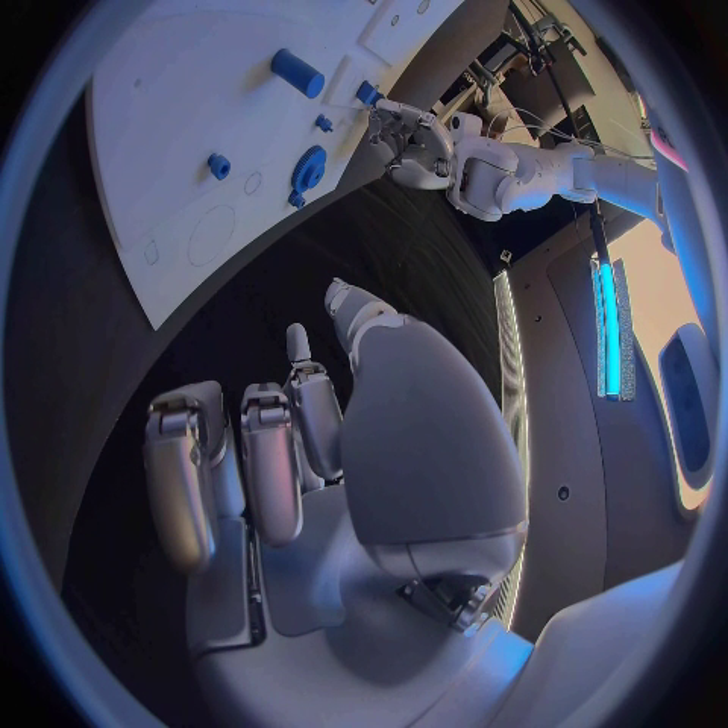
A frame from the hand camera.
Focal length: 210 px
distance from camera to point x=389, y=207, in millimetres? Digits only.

1165

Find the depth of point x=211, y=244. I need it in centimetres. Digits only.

17

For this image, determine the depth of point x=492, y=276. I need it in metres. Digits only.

2.55

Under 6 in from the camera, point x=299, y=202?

no

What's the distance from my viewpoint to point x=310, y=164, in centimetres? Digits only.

22

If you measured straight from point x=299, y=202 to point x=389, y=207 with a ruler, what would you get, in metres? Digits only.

1.13

